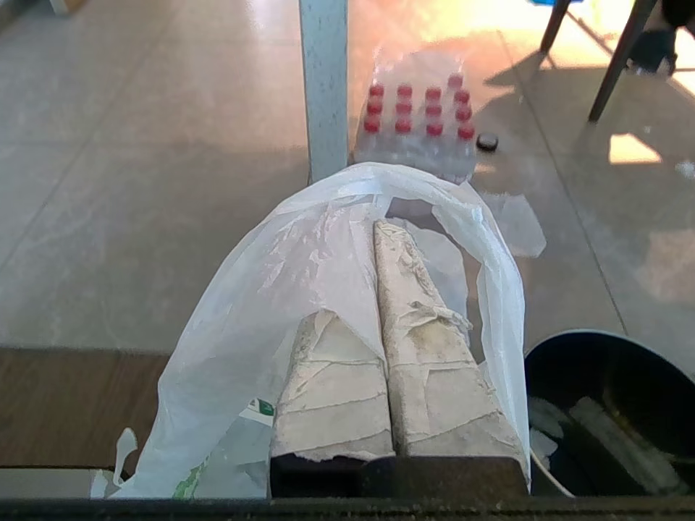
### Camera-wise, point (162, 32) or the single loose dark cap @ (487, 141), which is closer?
The single loose dark cap @ (487, 141), by the look of it.

